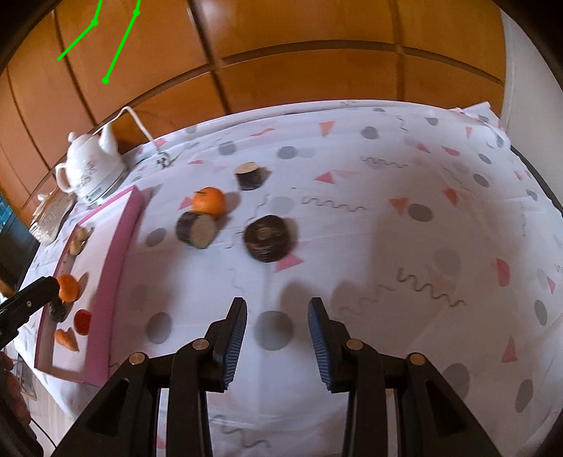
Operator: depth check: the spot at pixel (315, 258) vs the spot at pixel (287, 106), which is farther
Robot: The spot at pixel (287, 106).
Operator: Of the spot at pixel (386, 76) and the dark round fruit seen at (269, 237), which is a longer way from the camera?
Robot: The spot at pixel (386, 76).
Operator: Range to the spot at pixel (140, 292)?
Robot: 192 mm.
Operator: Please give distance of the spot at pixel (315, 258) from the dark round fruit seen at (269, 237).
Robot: 43 mm.
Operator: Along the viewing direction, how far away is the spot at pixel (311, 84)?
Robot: 350 mm.
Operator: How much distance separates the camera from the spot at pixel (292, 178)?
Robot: 265 mm.
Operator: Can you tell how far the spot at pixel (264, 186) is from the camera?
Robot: 266 mm.
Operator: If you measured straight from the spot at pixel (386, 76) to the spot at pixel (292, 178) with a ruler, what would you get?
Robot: 348 mm.
